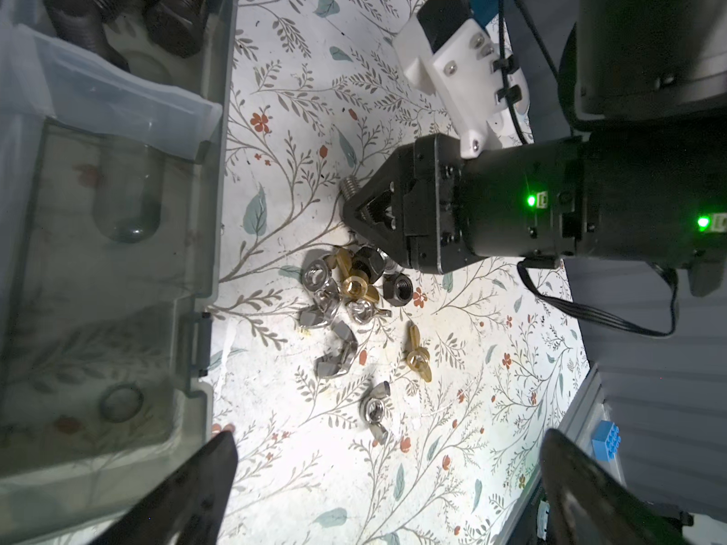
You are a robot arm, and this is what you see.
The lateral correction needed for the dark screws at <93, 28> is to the left.
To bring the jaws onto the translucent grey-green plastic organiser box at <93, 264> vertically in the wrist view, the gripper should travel 1.1 inches up.
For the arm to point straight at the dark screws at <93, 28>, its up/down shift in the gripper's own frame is 4.5 inches up.
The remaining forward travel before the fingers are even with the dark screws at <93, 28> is 3.6 inches.
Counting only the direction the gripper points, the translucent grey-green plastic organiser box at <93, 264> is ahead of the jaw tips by 2.7 inches.
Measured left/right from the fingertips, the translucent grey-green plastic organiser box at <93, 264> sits 5.3 inches to the left.
